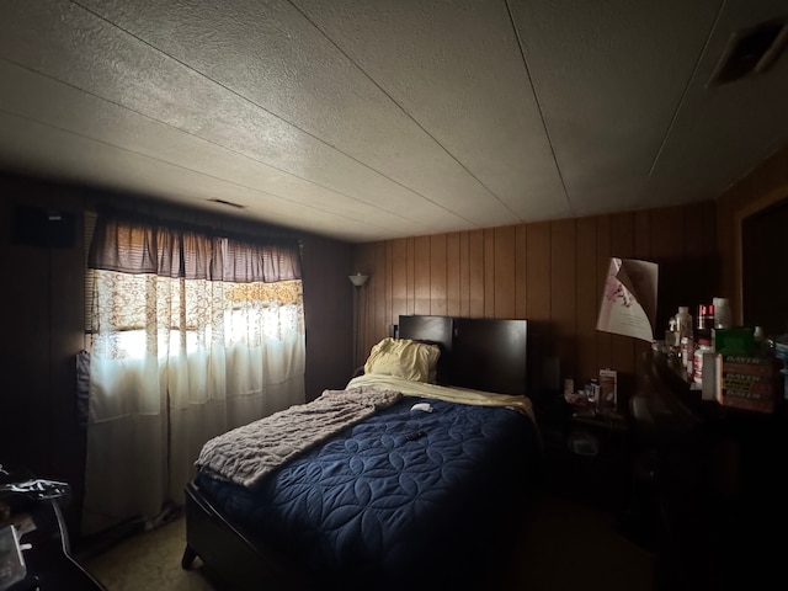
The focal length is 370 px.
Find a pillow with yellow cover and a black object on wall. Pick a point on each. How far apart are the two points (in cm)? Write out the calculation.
Pillow with yellow cover: pixel (404, 360), depth: about 297.1 cm
Black object on wall: pixel (42, 228), depth: about 195.5 cm
Offset in the image plane: about 214.3 cm
Depth offset = 297.1 - 195.5 = 101.6 cm
Total distance = sqrt(offset in the image plane^2 + depth offset^2) = sqrt(214.3^2 + 101.6^2) = 237.2 cm
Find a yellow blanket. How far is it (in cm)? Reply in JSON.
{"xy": [443, 393], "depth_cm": 259.5}
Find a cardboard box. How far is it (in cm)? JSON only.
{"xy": [746, 383], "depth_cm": 103.3}
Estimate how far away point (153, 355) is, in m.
2.26
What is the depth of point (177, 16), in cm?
103.3
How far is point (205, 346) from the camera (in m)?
2.53
